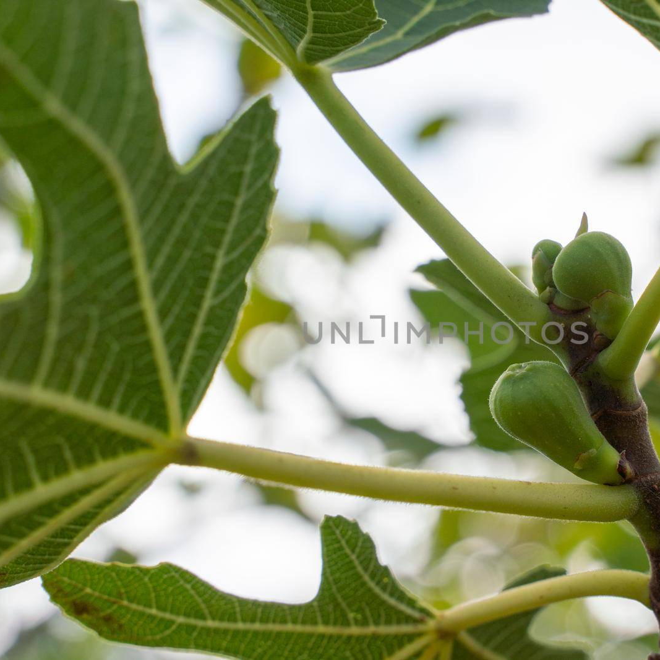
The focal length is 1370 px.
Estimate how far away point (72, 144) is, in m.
0.225
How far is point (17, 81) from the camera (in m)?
0.217
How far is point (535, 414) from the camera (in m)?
0.254
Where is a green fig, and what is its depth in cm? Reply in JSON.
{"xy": [553, 420], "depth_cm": 25.3}
